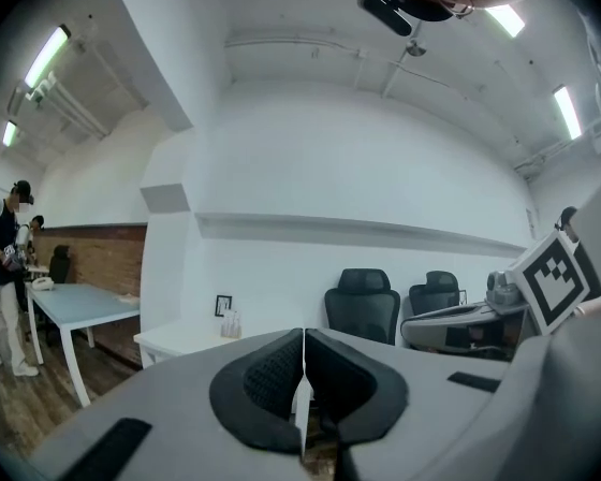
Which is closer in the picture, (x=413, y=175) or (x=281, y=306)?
(x=281, y=306)

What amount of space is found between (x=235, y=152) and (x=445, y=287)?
1976 mm

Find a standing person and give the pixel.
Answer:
(0, 272)

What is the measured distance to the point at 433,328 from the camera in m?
0.12

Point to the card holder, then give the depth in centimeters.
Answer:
[229,324], 72.6 centimeters

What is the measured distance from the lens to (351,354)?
6.7 cm

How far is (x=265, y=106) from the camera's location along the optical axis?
4.186 feet

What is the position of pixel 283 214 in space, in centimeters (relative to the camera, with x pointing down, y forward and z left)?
(-17.5, 106.7, 11.0)

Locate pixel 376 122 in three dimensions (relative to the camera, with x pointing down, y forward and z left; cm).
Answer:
(-116.4, 132.2, -73.3)

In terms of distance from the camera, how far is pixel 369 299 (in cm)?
101.1

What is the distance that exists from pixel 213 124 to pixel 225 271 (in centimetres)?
130.9

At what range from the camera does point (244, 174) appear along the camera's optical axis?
3.659 feet

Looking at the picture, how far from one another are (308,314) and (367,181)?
3.563 ft

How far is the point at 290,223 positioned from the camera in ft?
4.02

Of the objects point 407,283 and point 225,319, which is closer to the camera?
point 225,319

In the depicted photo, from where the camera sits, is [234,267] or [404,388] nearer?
[404,388]

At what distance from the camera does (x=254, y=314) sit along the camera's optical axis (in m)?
1.07

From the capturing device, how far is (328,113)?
4.267 feet

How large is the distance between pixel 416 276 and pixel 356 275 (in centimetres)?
62.0
